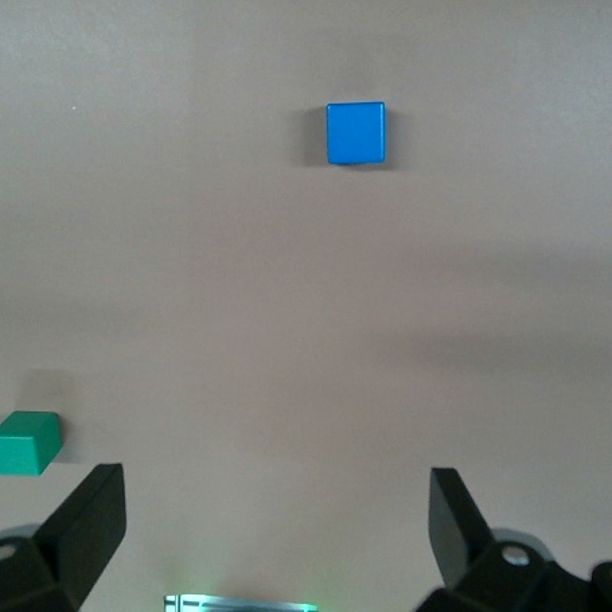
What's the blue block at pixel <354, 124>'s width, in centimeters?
4.9 cm
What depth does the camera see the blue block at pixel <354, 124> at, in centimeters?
43.7 cm
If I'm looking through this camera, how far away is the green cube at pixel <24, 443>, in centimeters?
53.8 cm
